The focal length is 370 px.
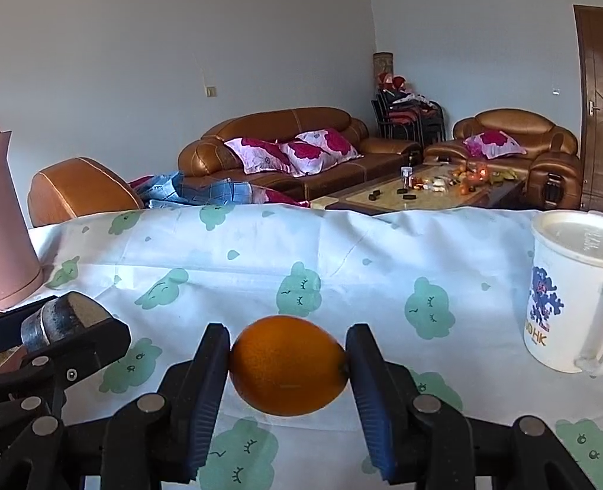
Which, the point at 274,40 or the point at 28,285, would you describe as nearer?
the point at 28,285

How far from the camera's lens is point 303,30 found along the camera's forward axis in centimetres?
332.5

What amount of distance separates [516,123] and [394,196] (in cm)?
230.3

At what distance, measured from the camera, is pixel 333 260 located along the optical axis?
1.151 ft

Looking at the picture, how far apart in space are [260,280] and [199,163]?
7.667 ft

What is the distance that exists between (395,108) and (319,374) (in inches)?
164.86

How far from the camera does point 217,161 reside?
2519 mm

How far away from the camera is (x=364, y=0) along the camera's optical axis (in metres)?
3.855

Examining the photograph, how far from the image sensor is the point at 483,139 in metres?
2.991

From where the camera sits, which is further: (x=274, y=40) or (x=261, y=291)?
(x=274, y=40)

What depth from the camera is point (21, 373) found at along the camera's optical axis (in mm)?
91

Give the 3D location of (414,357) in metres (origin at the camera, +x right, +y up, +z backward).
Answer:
(0.083, -0.082, -0.248)

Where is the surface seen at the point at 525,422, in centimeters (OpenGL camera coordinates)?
(5.4, -4.2, -6.7)

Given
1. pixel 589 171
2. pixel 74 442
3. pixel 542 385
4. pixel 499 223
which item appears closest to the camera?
pixel 74 442

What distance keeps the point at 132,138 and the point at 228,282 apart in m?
2.493

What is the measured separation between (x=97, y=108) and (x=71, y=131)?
0.834 ft

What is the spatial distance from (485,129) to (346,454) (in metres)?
3.778

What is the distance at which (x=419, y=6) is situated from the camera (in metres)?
3.563

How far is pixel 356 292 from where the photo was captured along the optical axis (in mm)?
333

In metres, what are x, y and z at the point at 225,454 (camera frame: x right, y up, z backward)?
(-0.042, -0.121, -0.181)

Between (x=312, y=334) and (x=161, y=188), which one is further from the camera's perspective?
(x=161, y=188)

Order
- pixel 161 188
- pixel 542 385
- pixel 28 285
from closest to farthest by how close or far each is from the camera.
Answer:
pixel 542 385 → pixel 28 285 → pixel 161 188

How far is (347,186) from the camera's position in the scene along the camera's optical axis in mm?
2671
